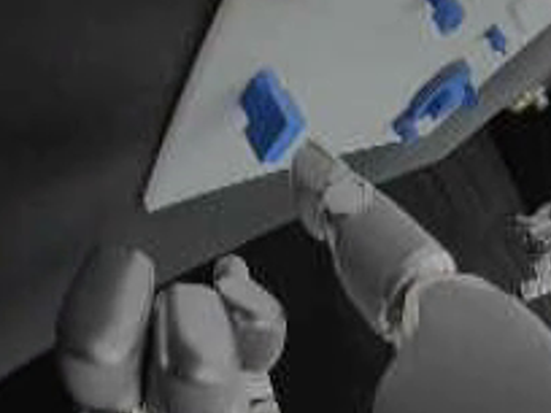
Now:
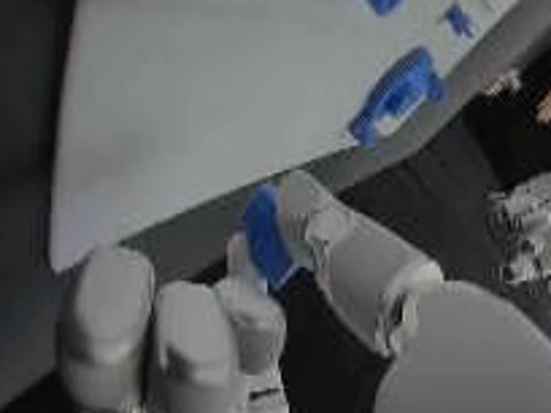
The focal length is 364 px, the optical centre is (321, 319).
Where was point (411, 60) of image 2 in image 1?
[452, 70]
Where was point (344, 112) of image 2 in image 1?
[390, 110]
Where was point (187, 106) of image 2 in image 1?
[281, 84]
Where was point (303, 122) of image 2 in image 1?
[358, 114]
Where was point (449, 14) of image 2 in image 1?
[488, 33]
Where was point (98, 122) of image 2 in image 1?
[218, 82]
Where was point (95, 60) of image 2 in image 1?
[233, 32]
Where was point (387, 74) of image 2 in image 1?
[430, 80]
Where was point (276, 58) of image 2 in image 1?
[352, 55]
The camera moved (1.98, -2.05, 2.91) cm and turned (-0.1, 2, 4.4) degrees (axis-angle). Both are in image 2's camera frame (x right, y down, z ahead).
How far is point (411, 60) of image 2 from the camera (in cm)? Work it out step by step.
Same point in image 1: (452, 70)
Lens distortion: too large to triangulate
Depth: about 22.8 cm
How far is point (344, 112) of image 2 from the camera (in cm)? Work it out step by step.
Same point in image 1: (390, 110)
Lens distortion: too large to triangulate
Depth: about 24.5 cm
